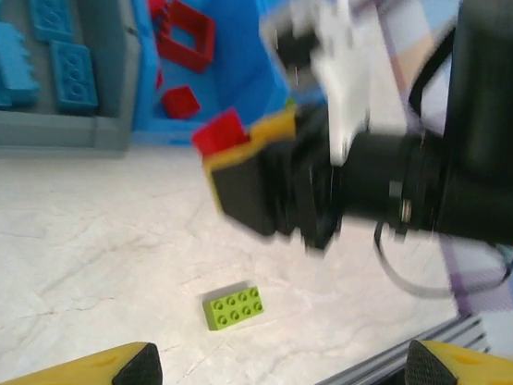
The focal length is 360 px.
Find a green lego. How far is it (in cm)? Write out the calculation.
Location: (225, 312)
Opposite edges: (206, 317), (260, 301)
Apparent size = √((260 − 206)² + (317 − 301)²) = 56 px
Actual size ≈ 6.5 cm
Distance from the camera = focal length × actual size / apparent size = 360 × 6.5 / 56 = 41.8 cm
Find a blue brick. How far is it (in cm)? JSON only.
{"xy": [70, 59], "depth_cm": 35.1}
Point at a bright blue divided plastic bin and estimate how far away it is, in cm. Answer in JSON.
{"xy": [241, 79], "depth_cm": 44.1}
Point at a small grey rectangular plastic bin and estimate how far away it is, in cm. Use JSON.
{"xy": [103, 23], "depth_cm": 33.7}
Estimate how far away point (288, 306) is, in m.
0.468
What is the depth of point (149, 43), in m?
0.306
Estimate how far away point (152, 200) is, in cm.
39.2
